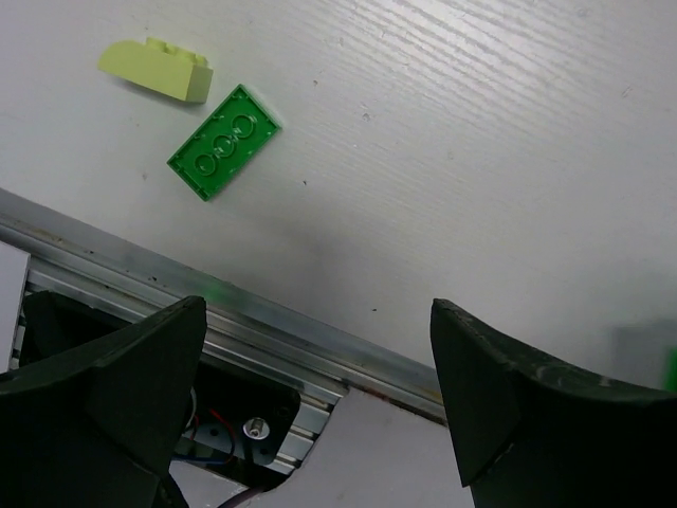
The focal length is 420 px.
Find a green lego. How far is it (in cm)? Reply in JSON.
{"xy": [224, 156], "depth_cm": 23.9}
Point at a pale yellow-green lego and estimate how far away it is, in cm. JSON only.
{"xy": [157, 70], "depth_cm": 20.7}
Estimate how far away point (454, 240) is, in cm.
26.0
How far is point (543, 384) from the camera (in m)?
0.071
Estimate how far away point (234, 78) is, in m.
0.236
